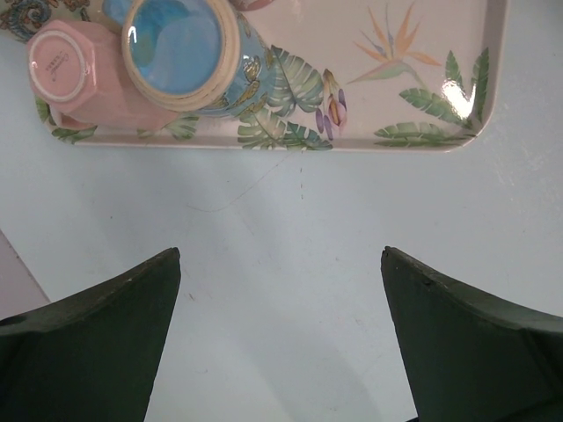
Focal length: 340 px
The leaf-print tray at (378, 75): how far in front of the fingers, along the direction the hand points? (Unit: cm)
21.0 cm.

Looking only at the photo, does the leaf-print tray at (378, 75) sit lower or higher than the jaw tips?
Higher.

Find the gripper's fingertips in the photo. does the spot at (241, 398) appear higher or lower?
Lower.

